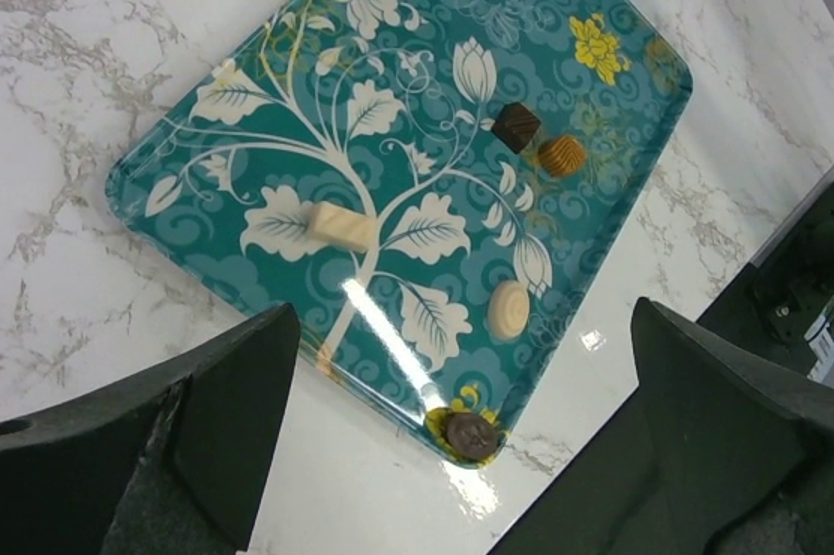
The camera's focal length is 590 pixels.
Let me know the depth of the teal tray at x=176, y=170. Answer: 31 centimetres
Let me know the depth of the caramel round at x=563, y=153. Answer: 41 centimetres
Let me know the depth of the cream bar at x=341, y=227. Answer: 33 centimetres
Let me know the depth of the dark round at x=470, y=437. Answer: 34 centimetres
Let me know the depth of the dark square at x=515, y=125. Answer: 40 centimetres
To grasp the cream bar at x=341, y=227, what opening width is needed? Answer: 2 centimetres
